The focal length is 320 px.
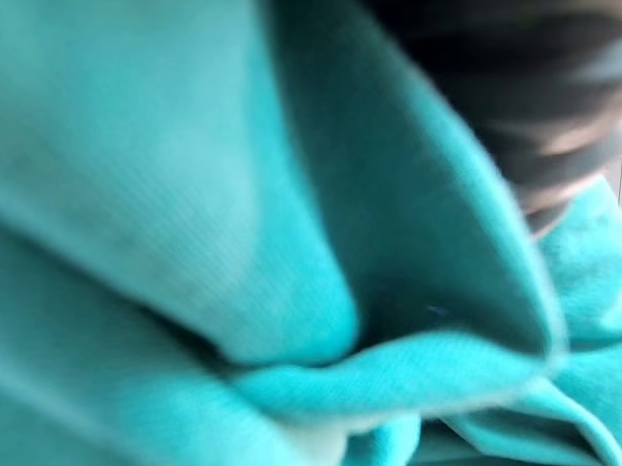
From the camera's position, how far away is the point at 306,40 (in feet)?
0.18

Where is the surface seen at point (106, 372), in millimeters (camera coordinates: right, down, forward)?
(-44, 30, 68)

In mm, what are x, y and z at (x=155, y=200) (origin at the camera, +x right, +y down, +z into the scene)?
(-23, -5, 49)

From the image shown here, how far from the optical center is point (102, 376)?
0.224 feet

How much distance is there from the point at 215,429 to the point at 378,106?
0.07 meters

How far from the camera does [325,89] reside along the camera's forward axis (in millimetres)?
59

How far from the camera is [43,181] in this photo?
48mm

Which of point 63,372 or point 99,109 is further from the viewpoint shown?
point 63,372

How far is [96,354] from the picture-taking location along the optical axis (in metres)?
0.07

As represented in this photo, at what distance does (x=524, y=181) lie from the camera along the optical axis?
6.6cm

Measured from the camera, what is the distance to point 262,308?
2.41 inches

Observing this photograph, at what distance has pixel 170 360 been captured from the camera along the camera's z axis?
68mm

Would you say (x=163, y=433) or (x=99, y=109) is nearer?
(x=99, y=109)

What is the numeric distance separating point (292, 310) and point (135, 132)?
0.04 metres

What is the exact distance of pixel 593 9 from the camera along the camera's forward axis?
4.7 cm

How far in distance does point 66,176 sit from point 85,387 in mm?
49

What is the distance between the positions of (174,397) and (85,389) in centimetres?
1.8

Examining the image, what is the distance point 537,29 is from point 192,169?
54mm

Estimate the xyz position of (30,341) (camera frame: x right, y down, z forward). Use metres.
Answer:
(-0.055, 0.021, 0.062)

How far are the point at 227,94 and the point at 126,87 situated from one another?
0.01m
